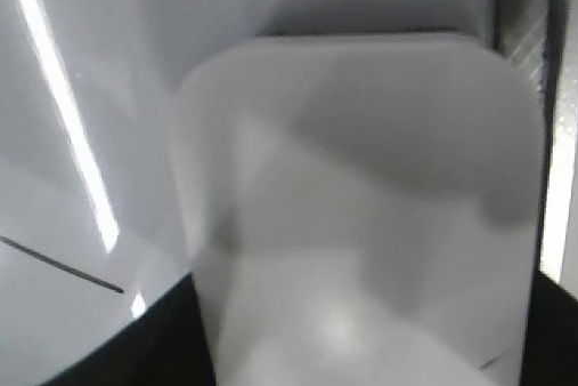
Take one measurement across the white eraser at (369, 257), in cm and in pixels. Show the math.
Actual span ≈ 5.9 cm
Edge pixels: (195, 257), (532, 257)
Span in pixels = 532 - 195 = 337 px
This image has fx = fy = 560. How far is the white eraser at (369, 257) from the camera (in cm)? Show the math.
Depth = focal length × actual span / span in pixels = 560 × 5.9 / 337 = 9.8 cm
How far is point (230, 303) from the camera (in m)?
0.10
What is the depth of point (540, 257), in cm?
13.3
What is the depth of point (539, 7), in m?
0.10
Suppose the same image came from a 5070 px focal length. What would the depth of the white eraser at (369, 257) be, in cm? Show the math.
Depth = focal length × actual span / span in pixels = 5070 × 5.9 / 337 = 88.8 cm
